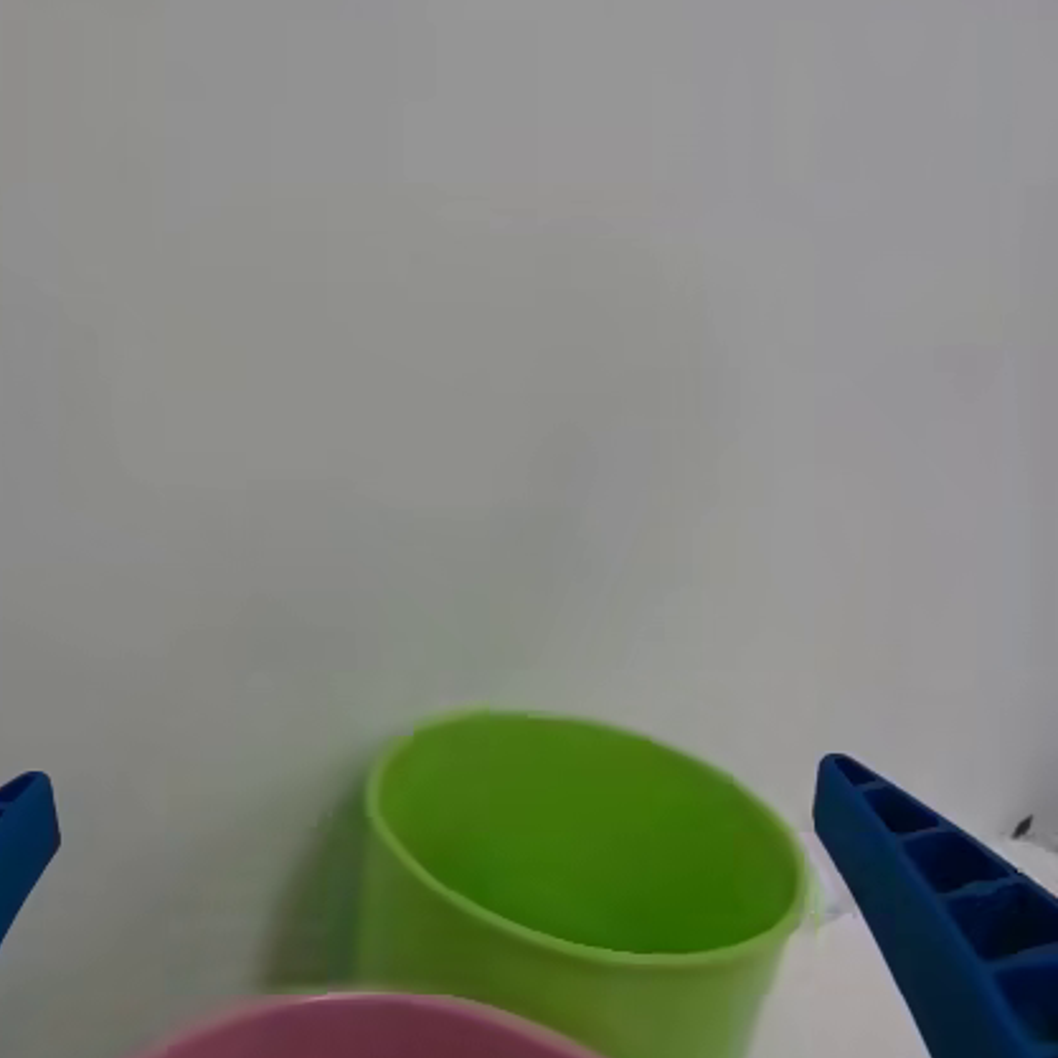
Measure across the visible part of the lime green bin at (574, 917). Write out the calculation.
True size ≈ 15.3 cm
Opposite edges: (363, 797), (772, 984)
Size in the image = √((772 − 363)² + (984 − 797)²) = 450 px
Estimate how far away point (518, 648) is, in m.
0.440
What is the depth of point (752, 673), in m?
0.548
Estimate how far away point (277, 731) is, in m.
0.382
